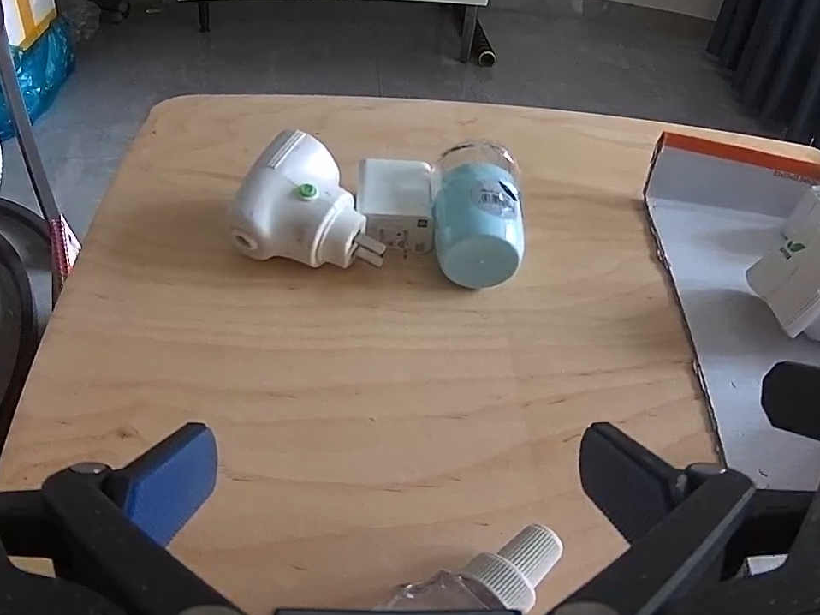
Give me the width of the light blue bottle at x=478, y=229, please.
44 mm
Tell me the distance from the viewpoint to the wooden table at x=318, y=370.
277 mm
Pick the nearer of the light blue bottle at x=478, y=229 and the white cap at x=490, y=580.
The white cap
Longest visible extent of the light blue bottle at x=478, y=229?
76 mm
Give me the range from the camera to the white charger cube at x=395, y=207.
321 mm
